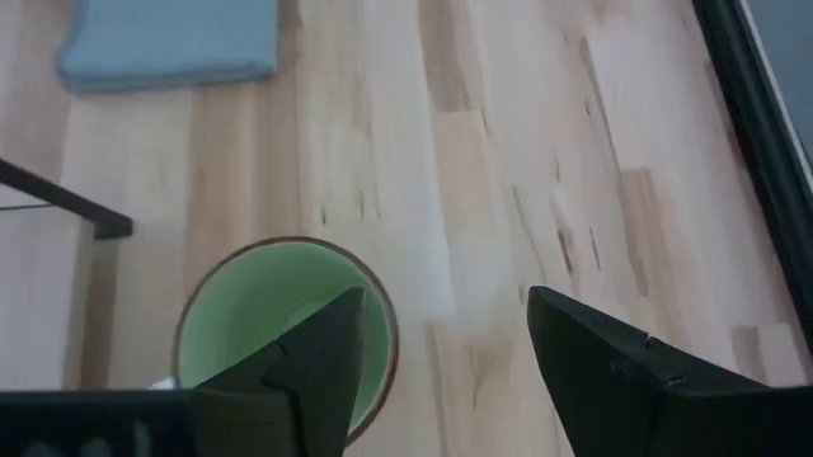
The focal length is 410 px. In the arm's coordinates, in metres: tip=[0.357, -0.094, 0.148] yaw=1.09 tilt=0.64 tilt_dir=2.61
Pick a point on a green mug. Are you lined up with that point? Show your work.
Green mug: at (281, 278)
Going straight down, the gripper lands at: (415, 330)
Gap right in the image: about -0.067 m
Gap up in the image: about 0.019 m
Image right, in the arm's axes = (cos(yaw), sin(yaw)) = (cos(1.09), sin(1.09)) = (0.462, 0.887)
Image up, in the arm's axes = (-sin(yaw), cos(yaw)) = (-0.887, 0.462)
Move = gap right * image right + gap up * image up = -0.067 * (0.462, 0.887) + 0.019 * (-0.887, 0.462) = (-0.048, -0.051) m
Goal = tip + move = (0.357, -0.094) + (-0.048, -0.051) = (0.309, -0.145) m
Length of the move = sqrt((-0.048)^2 + (-0.051)^2) = 0.070 m
Lined up (within 0.02 m)? 0.070 >= 0.02, so no
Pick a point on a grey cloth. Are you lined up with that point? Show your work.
Grey cloth: at (145, 43)
Going straight down, the gripper lands at: (415, 330)
Gap right in the image: about -0.194 m
Gap up in the image: about 0.197 m
Image right, in the arm's axes = (cos(yaw), sin(yaw)) = (cos(1.09), sin(1.09)) = (0.462, 0.887)
Image up, in the arm's axes = (-sin(yaw), cos(yaw)) = (-0.887, 0.462)
Move = gap right * image right + gap up * image up = -0.194 * (0.462, 0.887) + 0.197 * (-0.887, 0.462) = (-0.264, -0.081) m
Goal = tip + move = (0.357, -0.094) + (-0.264, -0.081) = (0.093, -0.175) m
Length of the move = sqrt((-0.264)^2 + (-0.081)^2) = 0.276 m
Lined up (within 0.02 m)? 0.276 >= 0.02, so no
